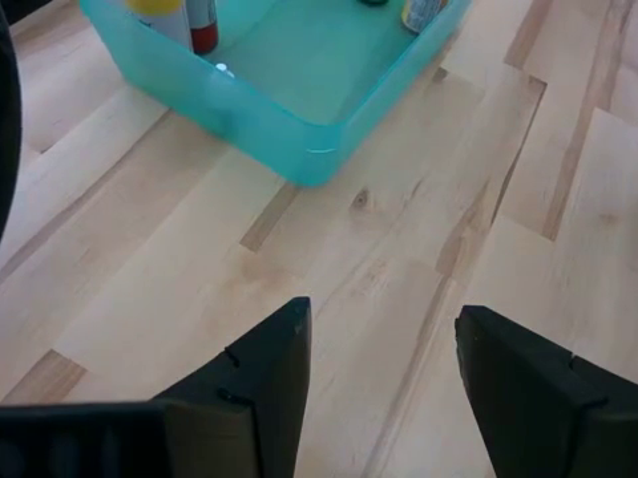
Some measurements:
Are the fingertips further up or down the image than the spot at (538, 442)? up
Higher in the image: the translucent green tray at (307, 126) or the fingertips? the translucent green tray at (307, 126)
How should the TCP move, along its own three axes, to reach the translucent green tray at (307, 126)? 3.2cm to the left; 3.6cm up; 12.9cm forward
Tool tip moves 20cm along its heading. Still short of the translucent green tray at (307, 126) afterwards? no
